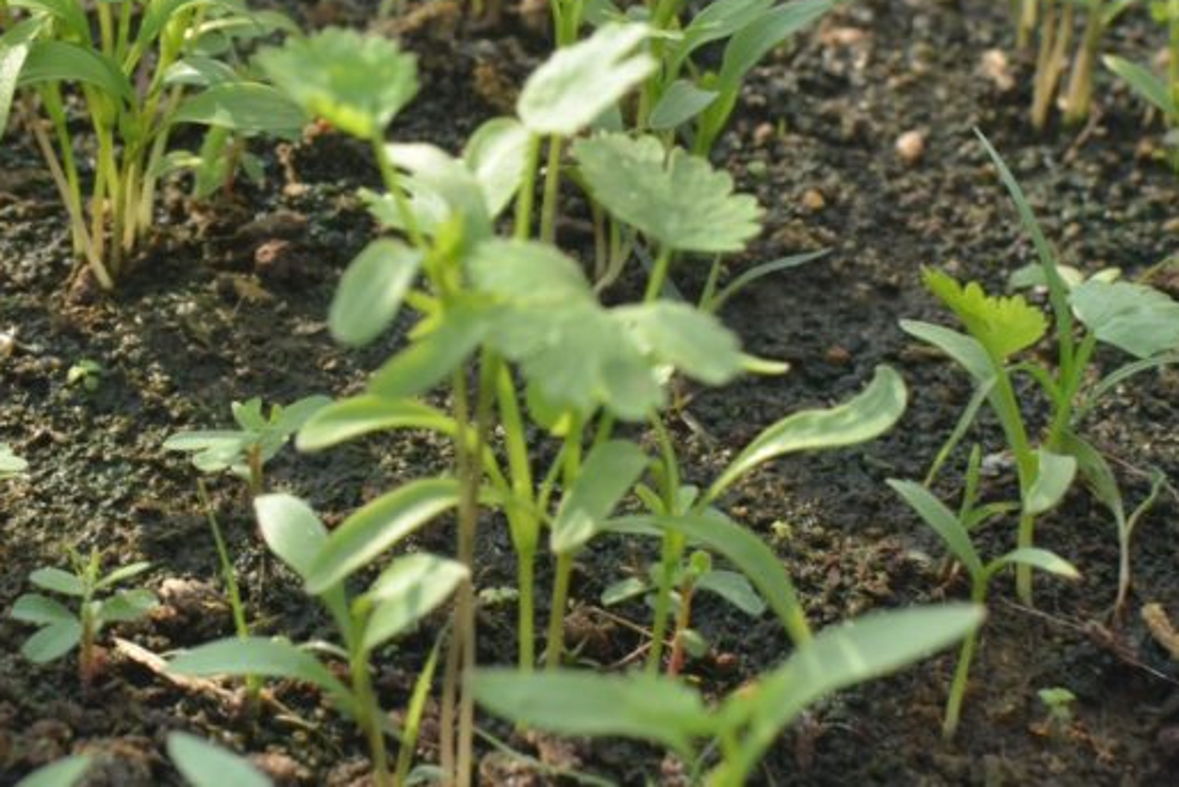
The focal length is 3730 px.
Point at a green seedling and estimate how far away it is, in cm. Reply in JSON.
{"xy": [1044, 370], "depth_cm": 42.8}
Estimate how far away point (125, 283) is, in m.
0.468
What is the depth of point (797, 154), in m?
0.499
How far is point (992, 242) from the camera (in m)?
0.485
